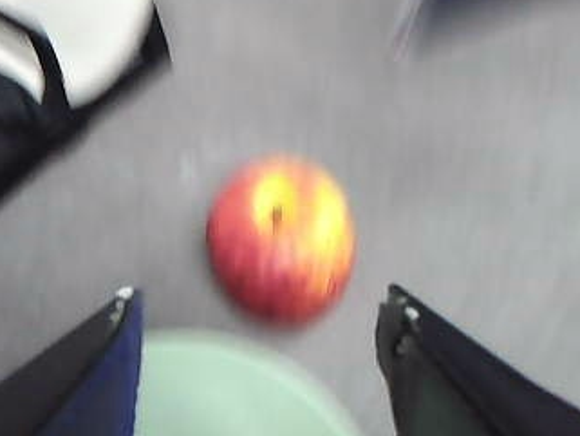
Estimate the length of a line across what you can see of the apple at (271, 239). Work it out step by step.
Physical size ≈ 7.3 cm
Edge pixels: (208, 239), (355, 239)
Size in the image = 355 - 208 = 147 px
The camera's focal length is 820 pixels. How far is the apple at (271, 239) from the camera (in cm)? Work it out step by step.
Depth = focal length · physical size / size in the image = 820 · 7.3 / 147 = 40.7 cm
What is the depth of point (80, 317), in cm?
44.0
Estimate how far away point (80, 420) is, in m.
0.098
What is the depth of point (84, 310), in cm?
44.2
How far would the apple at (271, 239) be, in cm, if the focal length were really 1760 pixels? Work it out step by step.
Depth = focal length · physical size / size in the image = 1760 · 7.3 / 147 = 87.4 cm
